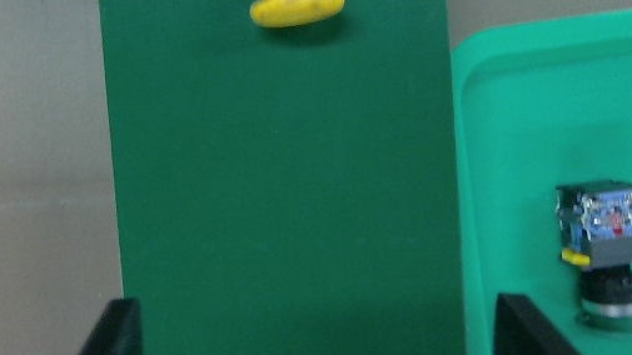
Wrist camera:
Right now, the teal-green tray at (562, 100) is 22.8 cm from the gripper tips.
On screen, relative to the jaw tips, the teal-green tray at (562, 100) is higher.
